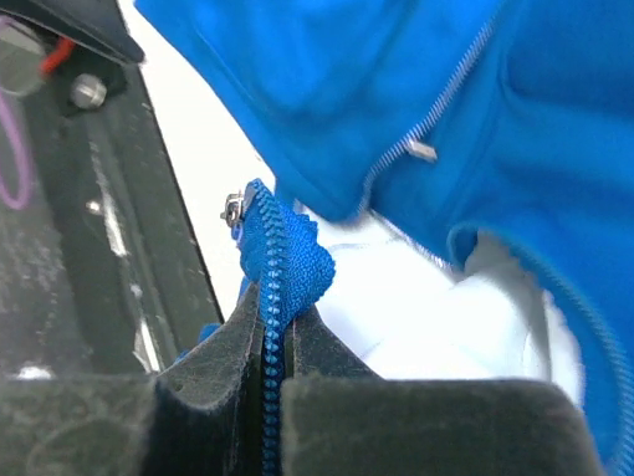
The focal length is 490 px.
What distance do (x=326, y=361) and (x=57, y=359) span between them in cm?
40.0

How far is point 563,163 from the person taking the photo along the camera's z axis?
0.822ft

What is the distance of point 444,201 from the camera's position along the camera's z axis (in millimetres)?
298

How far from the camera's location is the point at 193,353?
3.59 inches

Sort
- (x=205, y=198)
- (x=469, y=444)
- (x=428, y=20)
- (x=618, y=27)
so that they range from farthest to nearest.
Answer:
(x=205, y=198)
(x=428, y=20)
(x=618, y=27)
(x=469, y=444)

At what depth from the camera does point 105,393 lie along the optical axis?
33 millimetres

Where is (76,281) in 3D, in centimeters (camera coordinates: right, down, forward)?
(-20.4, 3.7, 40.7)

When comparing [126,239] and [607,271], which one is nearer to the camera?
[607,271]

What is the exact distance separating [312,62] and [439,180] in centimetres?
10.5

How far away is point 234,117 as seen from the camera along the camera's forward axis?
1.208ft

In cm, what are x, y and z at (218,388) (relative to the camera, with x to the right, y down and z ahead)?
(-1.5, 2.2, 7.2)

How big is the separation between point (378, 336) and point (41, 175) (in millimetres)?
327

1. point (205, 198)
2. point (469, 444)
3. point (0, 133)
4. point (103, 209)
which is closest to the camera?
point (469, 444)

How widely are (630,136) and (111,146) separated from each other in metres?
0.367

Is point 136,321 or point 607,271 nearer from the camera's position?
point 607,271

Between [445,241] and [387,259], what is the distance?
4.5 centimetres

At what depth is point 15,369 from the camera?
421 mm

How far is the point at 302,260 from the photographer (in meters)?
0.119

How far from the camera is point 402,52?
0.905 feet

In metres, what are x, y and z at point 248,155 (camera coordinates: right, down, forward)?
(-0.052, -0.062, 0.367)

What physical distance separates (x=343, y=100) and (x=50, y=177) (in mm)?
284

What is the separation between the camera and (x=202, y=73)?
0.378 metres
